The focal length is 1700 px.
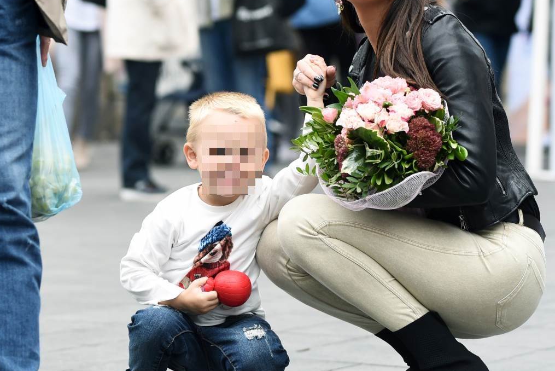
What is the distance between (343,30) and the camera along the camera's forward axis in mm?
4325

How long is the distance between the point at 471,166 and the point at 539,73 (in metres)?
7.27

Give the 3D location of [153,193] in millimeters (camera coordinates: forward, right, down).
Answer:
(9805, -716, 46)

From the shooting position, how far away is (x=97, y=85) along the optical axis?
11723mm

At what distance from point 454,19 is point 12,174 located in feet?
3.76

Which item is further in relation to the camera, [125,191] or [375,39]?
[125,191]

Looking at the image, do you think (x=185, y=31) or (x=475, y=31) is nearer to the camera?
(x=185, y=31)

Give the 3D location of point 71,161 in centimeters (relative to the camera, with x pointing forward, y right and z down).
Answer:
(371, -45, -5)

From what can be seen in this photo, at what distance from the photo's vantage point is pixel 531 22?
1344 centimetres

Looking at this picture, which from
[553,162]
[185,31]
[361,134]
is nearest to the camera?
[361,134]

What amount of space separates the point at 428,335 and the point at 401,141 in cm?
49

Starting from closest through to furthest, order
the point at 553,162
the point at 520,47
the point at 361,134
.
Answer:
the point at 361,134 < the point at 553,162 < the point at 520,47

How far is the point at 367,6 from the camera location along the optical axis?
13.1 ft

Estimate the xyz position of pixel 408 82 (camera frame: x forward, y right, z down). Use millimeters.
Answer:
(3782, 291, -228)

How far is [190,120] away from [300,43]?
723 cm

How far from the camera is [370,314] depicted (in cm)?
390

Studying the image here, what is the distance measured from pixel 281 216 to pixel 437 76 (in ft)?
1.64

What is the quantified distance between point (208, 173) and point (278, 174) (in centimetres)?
18

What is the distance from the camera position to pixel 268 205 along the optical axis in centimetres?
411

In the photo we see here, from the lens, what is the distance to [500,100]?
12.8ft

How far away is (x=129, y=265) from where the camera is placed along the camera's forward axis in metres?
4.01

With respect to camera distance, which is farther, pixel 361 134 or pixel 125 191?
pixel 125 191

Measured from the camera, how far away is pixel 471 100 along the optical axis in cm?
377
